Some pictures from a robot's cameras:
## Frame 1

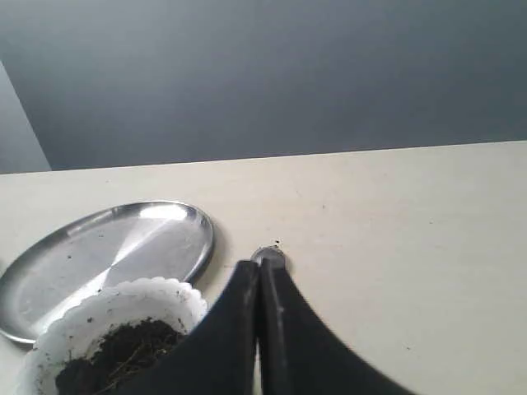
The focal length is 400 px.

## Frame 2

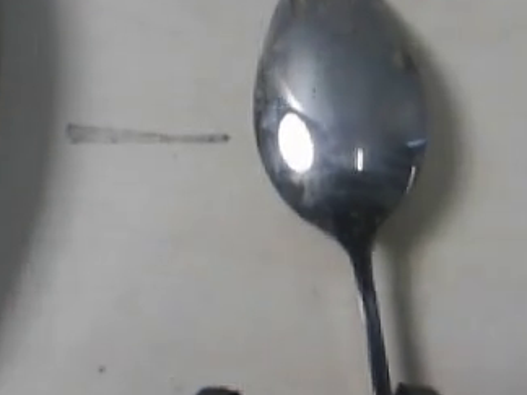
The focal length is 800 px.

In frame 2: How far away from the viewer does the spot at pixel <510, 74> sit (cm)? 17.9 centimeters
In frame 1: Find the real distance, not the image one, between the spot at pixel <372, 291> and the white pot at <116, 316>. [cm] 22.5 centimeters
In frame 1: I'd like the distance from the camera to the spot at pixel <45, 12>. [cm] 92.4 centimeters
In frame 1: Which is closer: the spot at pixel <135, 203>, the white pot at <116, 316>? the white pot at <116, 316>
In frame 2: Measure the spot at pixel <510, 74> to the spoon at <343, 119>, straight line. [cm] 4.2 centimeters
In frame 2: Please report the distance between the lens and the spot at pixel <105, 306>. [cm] 18.9 centimeters
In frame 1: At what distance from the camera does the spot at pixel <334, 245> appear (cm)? 45.1 centimeters
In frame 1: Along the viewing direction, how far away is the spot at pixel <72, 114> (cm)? 104.5 centimeters
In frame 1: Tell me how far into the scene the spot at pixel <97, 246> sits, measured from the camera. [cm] 51.8 centimeters
